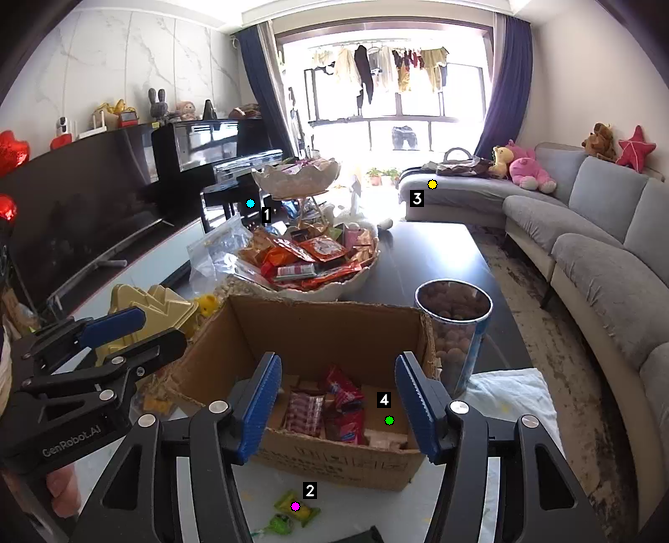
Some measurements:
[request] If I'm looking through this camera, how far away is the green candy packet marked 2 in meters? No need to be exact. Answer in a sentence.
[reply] From where the picture was taken, the green candy packet marked 2 is about 0.20 m away.
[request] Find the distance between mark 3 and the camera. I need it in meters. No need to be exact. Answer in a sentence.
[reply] Measured from the camera, mark 3 is 1.57 m away.
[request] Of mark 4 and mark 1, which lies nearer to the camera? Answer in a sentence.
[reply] Of mark 4 and mark 1, the shallower in depth is mark 4.
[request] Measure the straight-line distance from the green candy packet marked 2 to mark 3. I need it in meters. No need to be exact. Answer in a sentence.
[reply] The estimated distance from mark 3 to the green candy packet marked 2 is 1.79 m.
